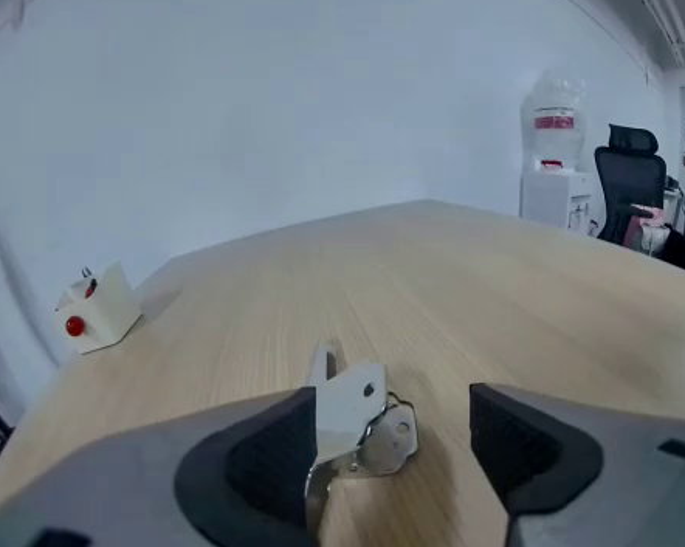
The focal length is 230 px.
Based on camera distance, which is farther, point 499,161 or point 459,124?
point 499,161

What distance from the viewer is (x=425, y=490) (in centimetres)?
9.6

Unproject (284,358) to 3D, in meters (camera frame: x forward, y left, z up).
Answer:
(0.225, 0.058, -0.082)

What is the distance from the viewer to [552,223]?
926mm

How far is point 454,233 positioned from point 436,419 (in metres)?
0.432

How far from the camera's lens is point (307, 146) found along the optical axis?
0.765 meters

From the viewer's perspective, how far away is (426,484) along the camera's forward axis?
0.098 m

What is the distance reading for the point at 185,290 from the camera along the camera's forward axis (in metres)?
0.456

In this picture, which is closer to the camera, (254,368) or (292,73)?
(254,368)

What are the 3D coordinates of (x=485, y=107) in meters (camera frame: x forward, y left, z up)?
(0.807, -0.620, 0.782)

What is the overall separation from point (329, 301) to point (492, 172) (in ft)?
3.568

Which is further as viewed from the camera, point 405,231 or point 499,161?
point 499,161

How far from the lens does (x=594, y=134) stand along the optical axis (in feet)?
2.876

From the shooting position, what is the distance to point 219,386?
0.204m

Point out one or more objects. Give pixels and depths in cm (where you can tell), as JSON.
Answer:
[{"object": "bench", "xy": [550, 298], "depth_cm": 20.9}, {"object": "metal clip", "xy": [352, 408]}]

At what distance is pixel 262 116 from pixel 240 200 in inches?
11.40

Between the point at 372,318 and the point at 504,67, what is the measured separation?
137.6cm

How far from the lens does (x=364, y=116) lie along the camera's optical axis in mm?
758
